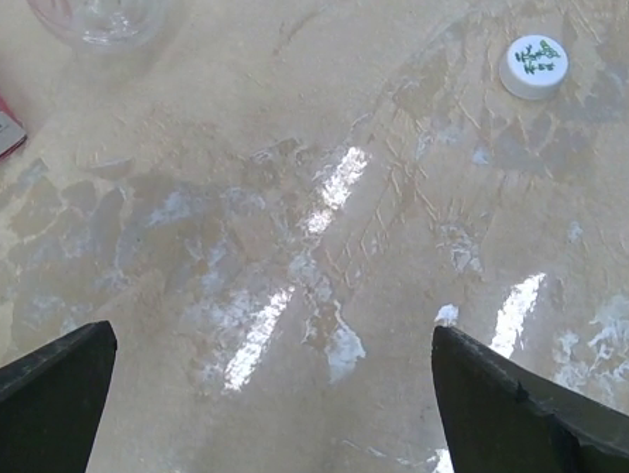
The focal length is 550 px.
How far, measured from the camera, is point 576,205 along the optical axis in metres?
0.253

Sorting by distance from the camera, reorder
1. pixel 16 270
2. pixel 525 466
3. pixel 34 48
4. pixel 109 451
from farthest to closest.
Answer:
pixel 34 48 → pixel 16 270 → pixel 109 451 → pixel 525 466

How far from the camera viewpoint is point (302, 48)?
0.279m

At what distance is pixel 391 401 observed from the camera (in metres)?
0.226

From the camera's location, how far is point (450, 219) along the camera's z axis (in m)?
0.251

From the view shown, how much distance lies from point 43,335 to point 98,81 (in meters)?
0.128

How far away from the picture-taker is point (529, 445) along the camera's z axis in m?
0.087

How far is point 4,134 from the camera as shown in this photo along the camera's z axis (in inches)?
9.88

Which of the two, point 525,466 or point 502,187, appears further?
point 502,187

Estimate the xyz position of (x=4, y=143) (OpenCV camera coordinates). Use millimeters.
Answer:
(-146, -44, 254)

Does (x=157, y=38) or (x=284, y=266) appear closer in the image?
(x=284, y=266)

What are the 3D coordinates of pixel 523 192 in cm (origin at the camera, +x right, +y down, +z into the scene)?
(9.6, -2.0, 25.5)

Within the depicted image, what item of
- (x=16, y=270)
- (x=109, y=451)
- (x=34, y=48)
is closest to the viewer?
(x=109, y=451)

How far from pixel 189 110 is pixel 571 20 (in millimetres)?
199

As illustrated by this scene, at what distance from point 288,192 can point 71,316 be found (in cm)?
11.1

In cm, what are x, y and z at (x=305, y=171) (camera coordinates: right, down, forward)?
(-0.4, -3.0, 25.9)

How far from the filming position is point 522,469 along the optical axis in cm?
9.0

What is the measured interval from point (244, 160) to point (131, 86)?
0.233ft

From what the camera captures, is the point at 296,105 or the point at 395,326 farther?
the point at 296,105

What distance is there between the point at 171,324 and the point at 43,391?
0.431 feet

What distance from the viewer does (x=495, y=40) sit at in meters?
0.281

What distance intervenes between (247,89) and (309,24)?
1.93 inches

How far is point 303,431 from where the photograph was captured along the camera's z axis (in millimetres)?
223
